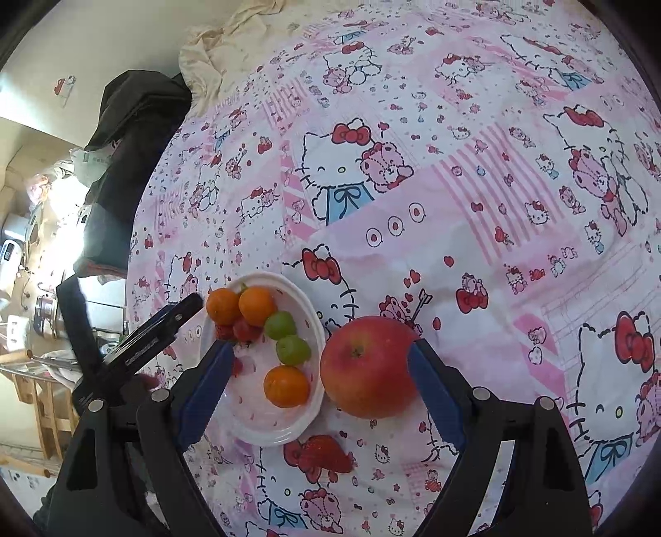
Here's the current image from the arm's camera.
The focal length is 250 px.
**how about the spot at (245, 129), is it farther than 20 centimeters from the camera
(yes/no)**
yes

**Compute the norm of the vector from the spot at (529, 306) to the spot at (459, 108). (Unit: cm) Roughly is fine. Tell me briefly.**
Estimated: 19 centimeters.

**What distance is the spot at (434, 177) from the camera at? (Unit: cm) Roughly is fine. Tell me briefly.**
The spot at (434, 177) sits about 19 centimeters away.

